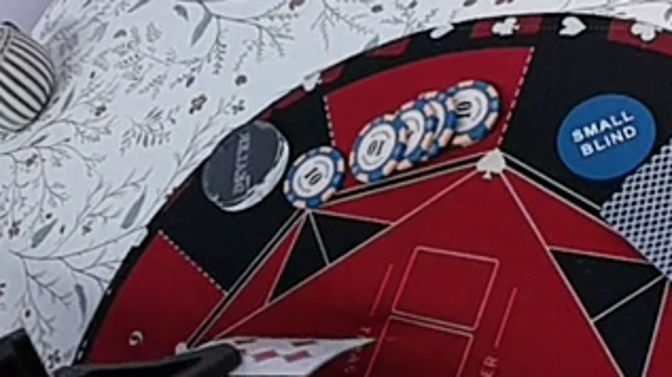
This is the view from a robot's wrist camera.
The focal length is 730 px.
Would the blue disc at (607, 134) go between two walls 30 millimetres apart? (yes/no)
Answer: No.
